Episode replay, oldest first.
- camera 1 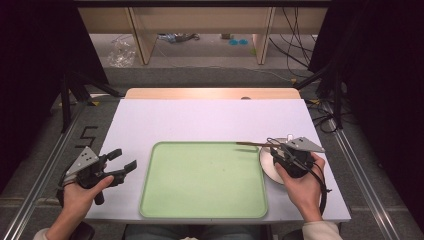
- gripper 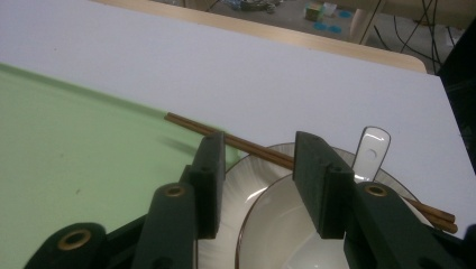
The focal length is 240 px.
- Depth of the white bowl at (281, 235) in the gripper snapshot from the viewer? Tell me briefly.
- Looks like 17.6 centimetres.
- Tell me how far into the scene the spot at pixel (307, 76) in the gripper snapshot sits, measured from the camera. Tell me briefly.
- Roughly 33.6 centimetres from the viewpoint.
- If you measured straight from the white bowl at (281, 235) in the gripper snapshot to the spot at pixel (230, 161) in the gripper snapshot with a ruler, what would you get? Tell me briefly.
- Best guess: 8.1 centimetres.
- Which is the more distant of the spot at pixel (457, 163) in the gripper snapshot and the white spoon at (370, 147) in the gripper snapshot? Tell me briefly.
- The spot at pixel (457, 163) in the gripper snapshot, it's more distant.
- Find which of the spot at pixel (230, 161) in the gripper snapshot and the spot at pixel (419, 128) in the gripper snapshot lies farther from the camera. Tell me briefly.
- I'd go with the spot at pixel (419, 128) in the gripper snapshot.
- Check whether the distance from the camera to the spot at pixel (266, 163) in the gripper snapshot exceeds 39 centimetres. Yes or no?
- no
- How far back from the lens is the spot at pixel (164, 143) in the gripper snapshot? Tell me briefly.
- That's 24.7 centimetres.
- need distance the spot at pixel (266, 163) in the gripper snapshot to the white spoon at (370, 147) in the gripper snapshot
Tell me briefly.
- They're about 8.8 centimetres apart.
